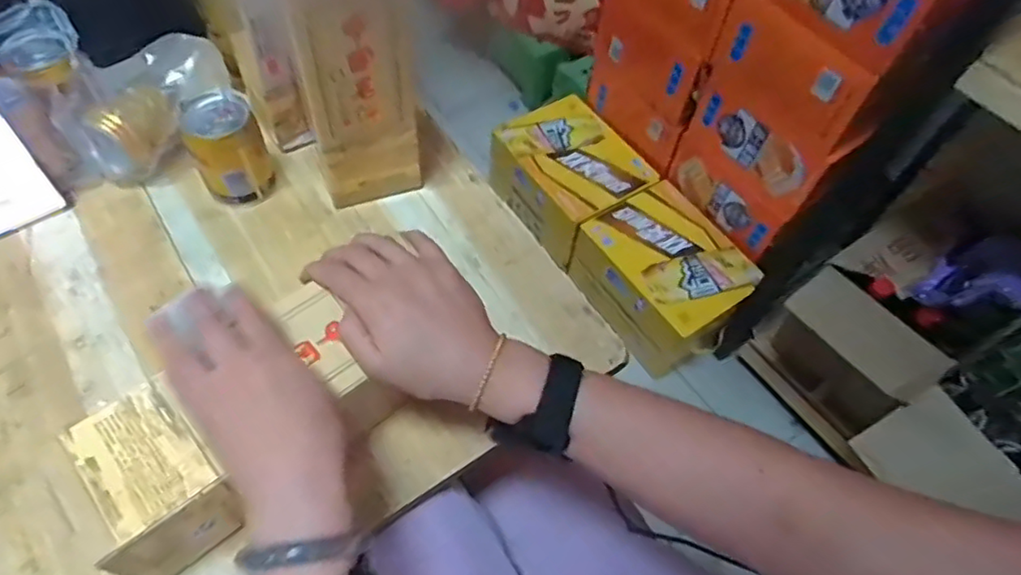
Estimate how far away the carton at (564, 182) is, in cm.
126.5
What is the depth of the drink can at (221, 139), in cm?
59.5
